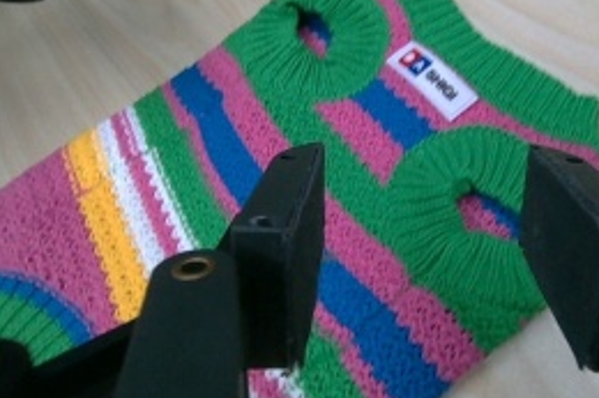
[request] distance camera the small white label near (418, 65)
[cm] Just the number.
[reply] 19.1
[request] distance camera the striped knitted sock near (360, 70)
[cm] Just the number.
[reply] 20.0
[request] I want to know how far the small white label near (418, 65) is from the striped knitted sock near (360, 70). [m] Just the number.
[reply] 0.024
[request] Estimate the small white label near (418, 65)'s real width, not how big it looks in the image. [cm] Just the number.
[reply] 1.4
